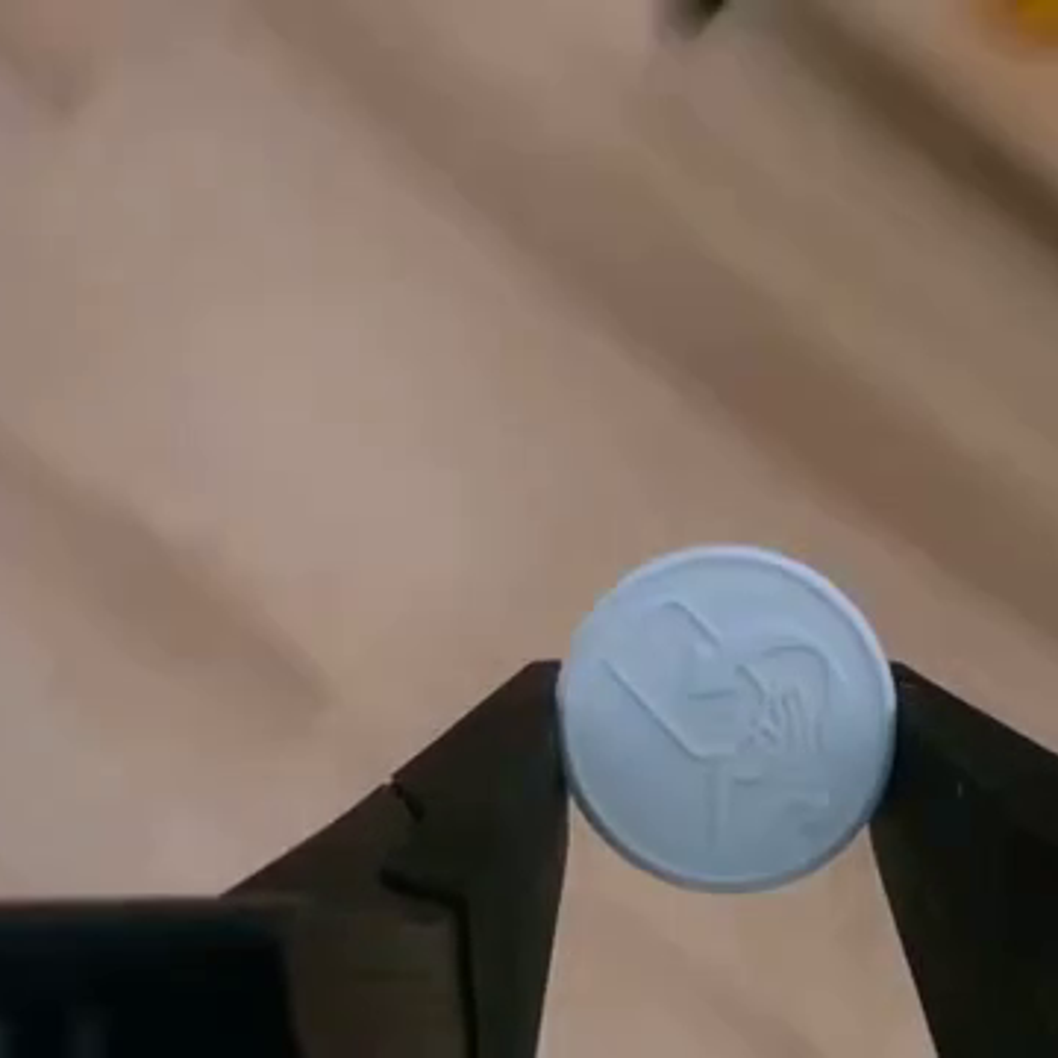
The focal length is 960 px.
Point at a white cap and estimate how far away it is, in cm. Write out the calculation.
Pixel: (730, 715)
Opposite edges: (725, 548), (725, 891)
Apparent size = 891 − 548 = 343 px
True size ≈ 3.3 cm
Distance from the camera = focal length × true size ÷ apparent size = 960 × 3.3 ÷ 343 = 9.2 cm
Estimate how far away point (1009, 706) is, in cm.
23.8
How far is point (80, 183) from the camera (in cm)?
23.3
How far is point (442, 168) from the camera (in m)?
0.236
